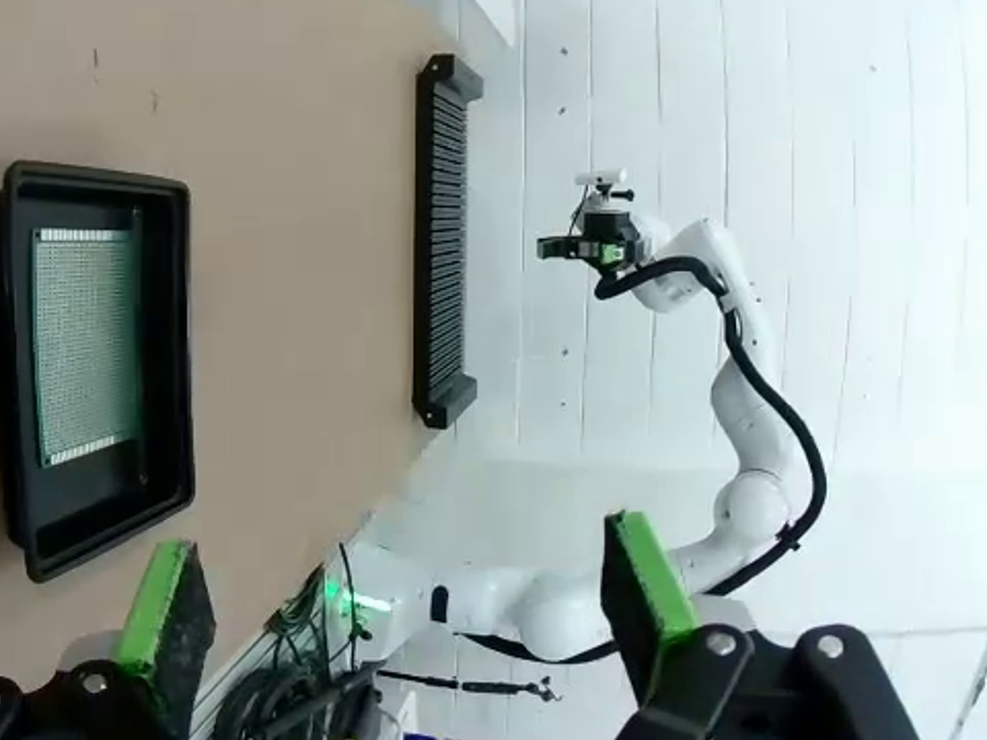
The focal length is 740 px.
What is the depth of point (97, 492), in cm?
37.7
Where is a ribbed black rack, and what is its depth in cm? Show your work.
Position in the image: (449, 83)
Opposite edges: (442, 426), (450, 56)
Span in pixels = √((450 − 442)² + (426 − 56)²) = 370 px
Actual span ≈ 47.7 cm
Distance = focal length × actual span ÷ span in pixels = 740 × 47.7 ÷ 370 = 95.4 cm
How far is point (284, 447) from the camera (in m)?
0.607
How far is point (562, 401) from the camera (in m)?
2.133
